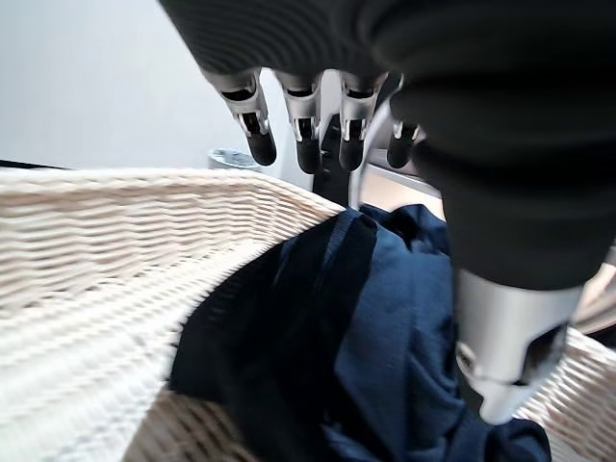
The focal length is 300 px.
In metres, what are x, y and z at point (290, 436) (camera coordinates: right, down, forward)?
(-0.007, 0.056, 0.090)

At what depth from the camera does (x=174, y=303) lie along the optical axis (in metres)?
0.189

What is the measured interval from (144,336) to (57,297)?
58 millimetres

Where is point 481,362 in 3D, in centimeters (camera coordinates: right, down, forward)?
(4.0, 2.8, 7.3)

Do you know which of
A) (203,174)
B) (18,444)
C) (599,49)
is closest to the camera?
(599,49)

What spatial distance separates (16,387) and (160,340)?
56mm

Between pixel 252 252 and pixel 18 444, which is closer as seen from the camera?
pixel 18 444

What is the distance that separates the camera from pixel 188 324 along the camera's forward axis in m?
0.115

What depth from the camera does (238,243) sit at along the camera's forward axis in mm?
268

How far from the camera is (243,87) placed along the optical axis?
0.112 meters

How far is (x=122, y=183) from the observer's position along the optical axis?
184mm

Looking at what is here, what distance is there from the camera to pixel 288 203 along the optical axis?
0.943 feet

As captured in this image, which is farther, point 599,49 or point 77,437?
point 77,437

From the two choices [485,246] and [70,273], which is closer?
[485,246]

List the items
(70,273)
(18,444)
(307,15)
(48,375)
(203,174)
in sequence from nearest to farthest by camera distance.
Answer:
(307,15)
(18,444)
(48,375)
(70,273)
(203,174)

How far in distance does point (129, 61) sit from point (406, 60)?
0.589 metres

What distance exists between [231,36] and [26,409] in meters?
0.155

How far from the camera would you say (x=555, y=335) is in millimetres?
64

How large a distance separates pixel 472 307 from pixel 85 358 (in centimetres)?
16.8

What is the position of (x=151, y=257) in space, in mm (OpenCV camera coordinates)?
(-115, 6, 212)

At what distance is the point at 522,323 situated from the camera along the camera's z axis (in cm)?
6.3

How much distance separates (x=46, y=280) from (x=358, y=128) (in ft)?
0.614

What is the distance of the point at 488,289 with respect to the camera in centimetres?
6.3
